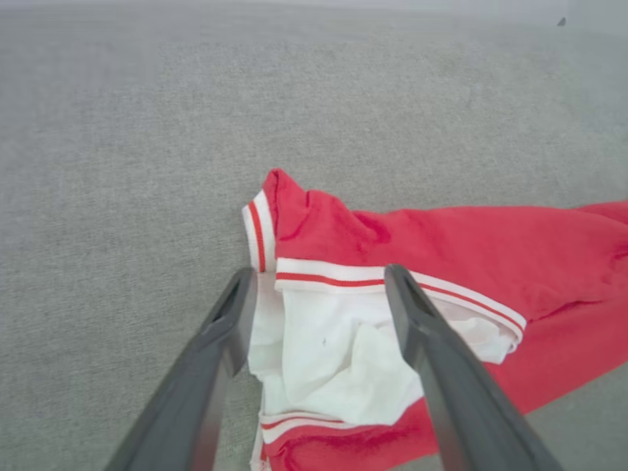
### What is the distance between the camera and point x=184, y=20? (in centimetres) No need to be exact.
28 cm

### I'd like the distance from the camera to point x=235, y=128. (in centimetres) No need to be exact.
24 cm

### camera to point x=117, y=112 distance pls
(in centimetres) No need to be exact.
23 cm

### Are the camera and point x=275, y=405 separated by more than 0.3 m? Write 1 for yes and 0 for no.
0

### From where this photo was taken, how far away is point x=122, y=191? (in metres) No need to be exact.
0.21 m

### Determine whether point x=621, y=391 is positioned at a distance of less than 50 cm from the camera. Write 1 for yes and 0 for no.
1

